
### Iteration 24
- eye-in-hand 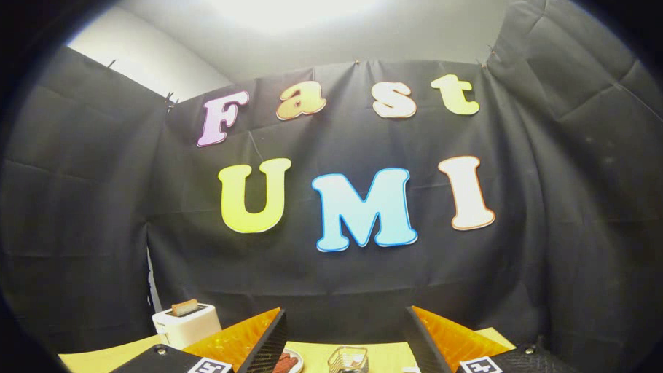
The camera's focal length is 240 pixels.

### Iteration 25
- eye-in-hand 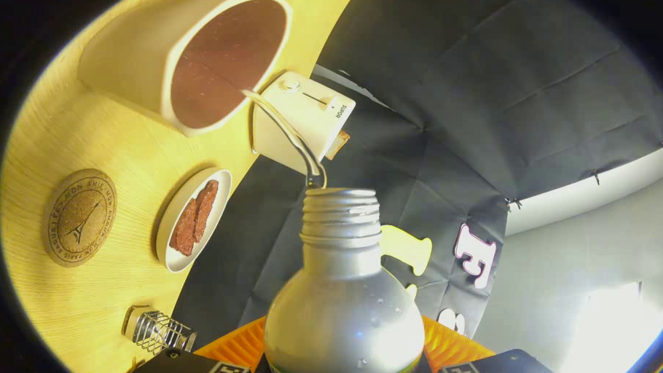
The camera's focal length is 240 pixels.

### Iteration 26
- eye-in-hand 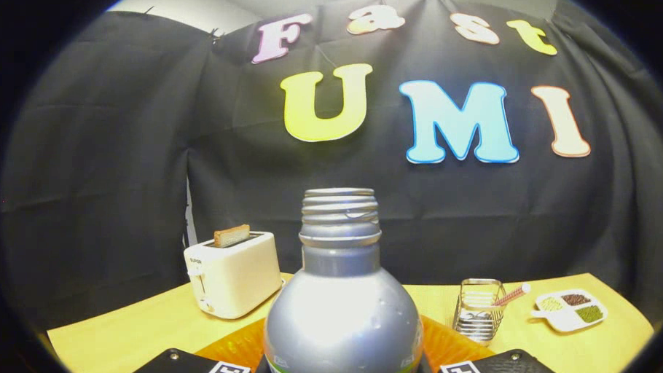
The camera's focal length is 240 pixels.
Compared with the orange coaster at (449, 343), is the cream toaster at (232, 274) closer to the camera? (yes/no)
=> no
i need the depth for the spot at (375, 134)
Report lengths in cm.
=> 68.1 centimeters
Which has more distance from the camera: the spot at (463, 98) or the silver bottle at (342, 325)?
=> the spot at (463, 98)
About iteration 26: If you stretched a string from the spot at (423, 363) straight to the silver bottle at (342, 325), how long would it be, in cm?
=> 4.7 centimeters
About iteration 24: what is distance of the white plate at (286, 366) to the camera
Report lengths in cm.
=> 38.6 centimeters
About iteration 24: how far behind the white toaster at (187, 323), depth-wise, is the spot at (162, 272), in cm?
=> 43.7 centimeters
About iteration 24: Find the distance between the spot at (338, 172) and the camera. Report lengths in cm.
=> 85.8 centimeters
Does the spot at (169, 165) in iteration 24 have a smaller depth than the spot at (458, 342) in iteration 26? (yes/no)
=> no
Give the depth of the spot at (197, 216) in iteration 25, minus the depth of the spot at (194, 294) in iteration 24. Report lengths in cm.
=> -49.8 centimeters
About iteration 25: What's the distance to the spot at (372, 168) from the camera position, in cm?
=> 87.9 centimeters
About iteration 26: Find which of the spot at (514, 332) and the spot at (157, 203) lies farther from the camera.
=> the spot at (157, 203)
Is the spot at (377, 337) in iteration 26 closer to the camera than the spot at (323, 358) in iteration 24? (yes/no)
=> yes
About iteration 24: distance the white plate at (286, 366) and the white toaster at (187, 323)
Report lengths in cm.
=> 29.1 centimeters
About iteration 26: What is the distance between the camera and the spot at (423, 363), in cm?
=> 6.6 centimeters
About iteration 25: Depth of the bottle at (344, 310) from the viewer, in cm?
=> 6.7 centimeters
